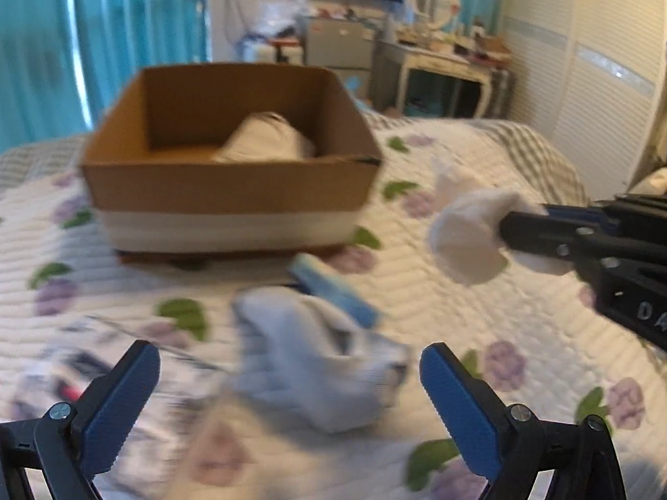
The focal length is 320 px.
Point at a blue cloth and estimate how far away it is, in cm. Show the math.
Location: (331, 288)
Opposite edges: (291, 261), (379, 322)
Span in pixels = sqrt((379 - 291)^2 + (322 - 261)^2) = 107 px
Actual span: about 7.4 cm
Depth = focal length * actual span / span in pixels = 320 * 7.4 / 107 = 22.1 cm
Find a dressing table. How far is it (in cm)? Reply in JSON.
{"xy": [439, 64], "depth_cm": 153.1}
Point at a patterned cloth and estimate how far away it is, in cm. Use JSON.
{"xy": [86, 372], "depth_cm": 13.7}
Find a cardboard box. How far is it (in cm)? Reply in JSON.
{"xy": [228, 189], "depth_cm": 20.4}
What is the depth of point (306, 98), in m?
0.339
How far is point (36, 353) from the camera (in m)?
0.185
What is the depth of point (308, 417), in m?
0.183
